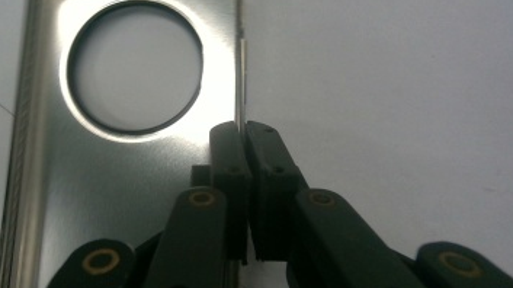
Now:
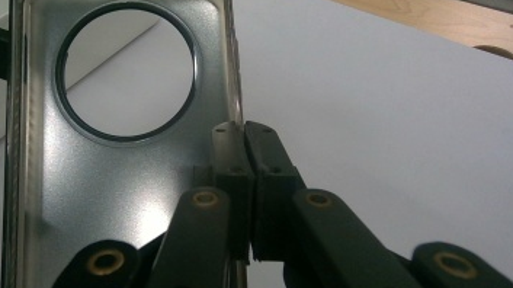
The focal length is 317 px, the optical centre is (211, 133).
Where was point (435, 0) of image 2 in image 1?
out of view
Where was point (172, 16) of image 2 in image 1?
moved
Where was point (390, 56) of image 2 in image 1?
out of view
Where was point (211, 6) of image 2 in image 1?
moved
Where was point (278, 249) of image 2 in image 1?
on the gripper
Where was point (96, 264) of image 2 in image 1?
on the gripper
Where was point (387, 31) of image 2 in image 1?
out of view
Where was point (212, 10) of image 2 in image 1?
moved
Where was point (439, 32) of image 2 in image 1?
out of view
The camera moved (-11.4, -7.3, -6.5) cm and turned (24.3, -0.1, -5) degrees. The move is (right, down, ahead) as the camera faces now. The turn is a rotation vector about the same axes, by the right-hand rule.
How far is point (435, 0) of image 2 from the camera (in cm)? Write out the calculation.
Match in image 1: out of view, so can't triangulate
Depth ≈ 36.0 cm
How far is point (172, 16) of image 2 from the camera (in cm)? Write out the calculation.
Match in image 1: it moved, so can't triangulate
Depth ≈ 11.1 cm
